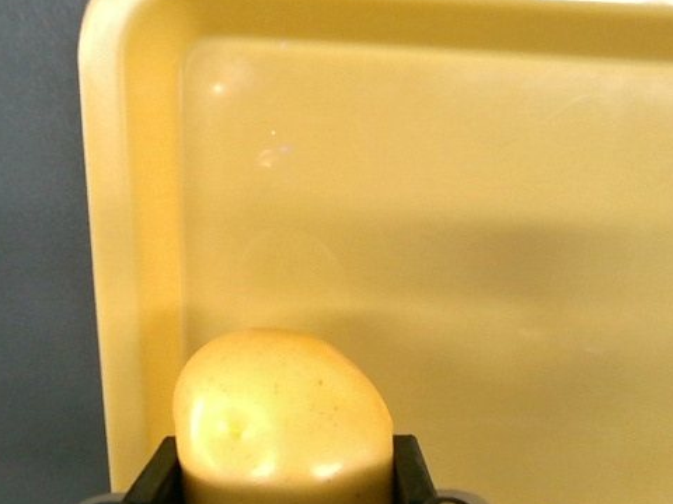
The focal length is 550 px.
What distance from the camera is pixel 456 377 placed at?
0.752 ft

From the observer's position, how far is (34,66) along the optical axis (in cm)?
19.3

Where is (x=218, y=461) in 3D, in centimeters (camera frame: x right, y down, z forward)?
(-2.9, 5.1, 12.8)

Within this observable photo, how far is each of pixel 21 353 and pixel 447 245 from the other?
0.583ft

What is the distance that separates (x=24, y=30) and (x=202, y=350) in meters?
0.134

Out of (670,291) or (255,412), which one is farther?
(670,291)

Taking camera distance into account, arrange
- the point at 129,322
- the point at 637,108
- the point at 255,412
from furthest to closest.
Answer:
1. the point at 637,108
2. the point at 129,322
3. the point at 255,412

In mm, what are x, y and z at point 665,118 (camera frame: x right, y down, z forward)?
(125, -51, 211)

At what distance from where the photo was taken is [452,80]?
0.664ft

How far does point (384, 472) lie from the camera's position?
5.37 inches

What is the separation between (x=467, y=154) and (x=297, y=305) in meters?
0.088

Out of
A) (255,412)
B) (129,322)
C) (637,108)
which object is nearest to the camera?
(255,412)

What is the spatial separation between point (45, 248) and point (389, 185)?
0.134 m

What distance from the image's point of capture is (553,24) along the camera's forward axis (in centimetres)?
18.2

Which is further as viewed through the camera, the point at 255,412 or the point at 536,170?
the point at 536,170

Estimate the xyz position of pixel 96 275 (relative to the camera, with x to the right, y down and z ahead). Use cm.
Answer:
(-8.1, 0.8, 18.1)

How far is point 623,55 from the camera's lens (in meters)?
0.201

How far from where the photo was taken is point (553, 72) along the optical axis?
204 millimetres

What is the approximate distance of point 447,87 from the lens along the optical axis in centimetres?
20.3

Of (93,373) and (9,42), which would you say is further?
(93,373)

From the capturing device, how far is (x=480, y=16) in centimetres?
17.9

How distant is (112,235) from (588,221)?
0.179m

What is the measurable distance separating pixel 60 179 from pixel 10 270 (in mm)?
43
